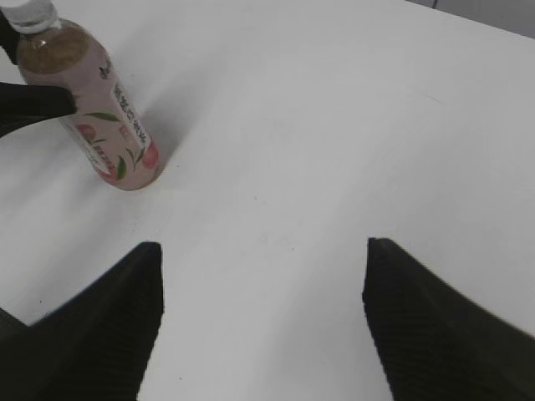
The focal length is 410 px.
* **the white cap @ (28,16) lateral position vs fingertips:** Left 14.5 centimeters.
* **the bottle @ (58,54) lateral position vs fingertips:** Left 13.8 centimeters.
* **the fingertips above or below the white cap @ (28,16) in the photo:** Below.
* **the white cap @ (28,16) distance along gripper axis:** 18.5 centimeters.
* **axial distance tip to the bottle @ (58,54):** 20.1 centimeters.
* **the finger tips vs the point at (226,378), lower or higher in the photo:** Higher.
